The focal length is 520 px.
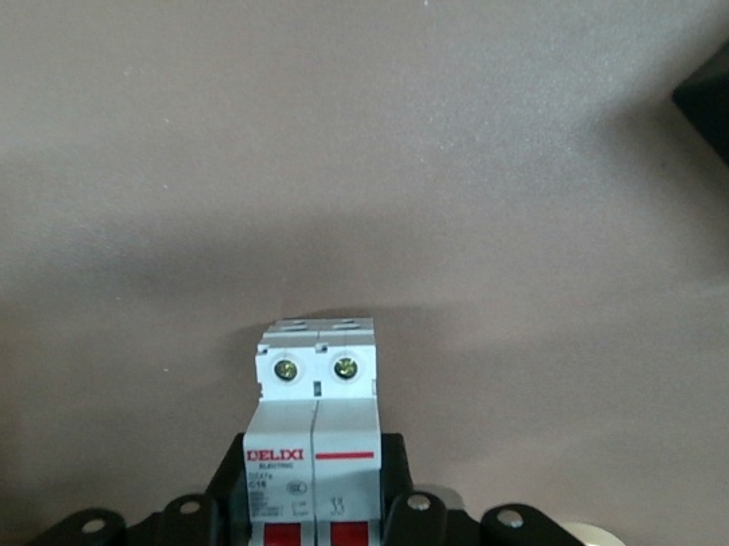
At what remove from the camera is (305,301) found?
0.19m

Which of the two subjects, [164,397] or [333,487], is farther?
[164,397]

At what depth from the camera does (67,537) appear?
103 mm

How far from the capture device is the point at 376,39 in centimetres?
17.8

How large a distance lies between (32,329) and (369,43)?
0.544 feet

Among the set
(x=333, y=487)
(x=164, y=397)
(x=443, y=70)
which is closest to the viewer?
(x=333, y=487)

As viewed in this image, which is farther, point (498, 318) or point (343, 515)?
point (498, 318)

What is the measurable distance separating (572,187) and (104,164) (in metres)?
0.17

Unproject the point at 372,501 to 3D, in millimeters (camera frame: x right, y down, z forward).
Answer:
(2, 60, 137)

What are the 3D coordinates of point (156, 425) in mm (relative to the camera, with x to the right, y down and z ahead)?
(-82, 60, 202)

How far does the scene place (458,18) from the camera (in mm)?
177

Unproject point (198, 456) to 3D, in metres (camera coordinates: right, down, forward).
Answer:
(-0.066, 0.073, 0.204)

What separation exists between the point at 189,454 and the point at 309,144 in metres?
0.13

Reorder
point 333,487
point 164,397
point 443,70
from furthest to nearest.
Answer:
point 164,397, point 443,70, point 333,487

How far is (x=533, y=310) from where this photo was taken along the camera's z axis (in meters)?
0.19

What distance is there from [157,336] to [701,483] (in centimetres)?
21.8

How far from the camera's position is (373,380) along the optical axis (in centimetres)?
15.7

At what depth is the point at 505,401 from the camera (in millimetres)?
199

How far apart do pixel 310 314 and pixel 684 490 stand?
0.526 ft

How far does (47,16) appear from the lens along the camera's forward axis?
17.8 cm

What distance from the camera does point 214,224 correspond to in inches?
7.45

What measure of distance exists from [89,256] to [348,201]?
10.0cm
